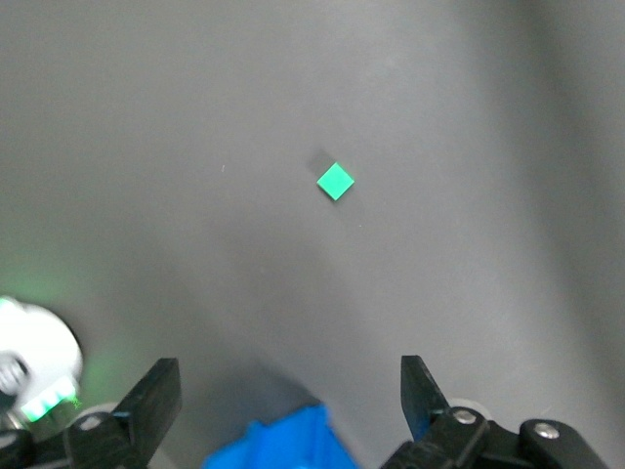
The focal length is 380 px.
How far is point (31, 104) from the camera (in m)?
0.541
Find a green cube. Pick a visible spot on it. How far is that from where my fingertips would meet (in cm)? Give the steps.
Where the fingertips would meet: at (291, 381), depth: about 16.4 cm
Green cube: at (335, 181), depth: about 52.6 cm
Forward = object depth - fingertip depth = 52.6 - 16.4 = 36.2 cm
Right of the fingertips: about 3.8 cm
Down from the fingertips: about -14.2 cm
Total distance = sqrt(forward^2 + right^2 + down^2) = sqrt(36.2^2 + 3.8^2 + (-14.2)^2) = 39.1 cm
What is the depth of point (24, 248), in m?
0.600
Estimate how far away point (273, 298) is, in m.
0.586
